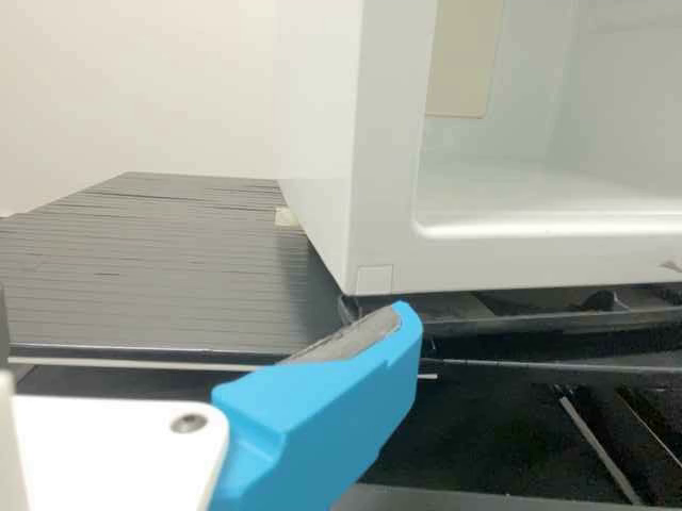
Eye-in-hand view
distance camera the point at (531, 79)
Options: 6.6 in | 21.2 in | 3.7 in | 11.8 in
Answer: 21.2 in
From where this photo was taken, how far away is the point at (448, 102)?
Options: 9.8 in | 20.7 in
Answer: 20.7 in
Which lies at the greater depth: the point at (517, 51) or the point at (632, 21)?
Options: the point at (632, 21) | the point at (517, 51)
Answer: the point at (517, 51)
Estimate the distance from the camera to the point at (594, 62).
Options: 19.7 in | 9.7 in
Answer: 19.7 in
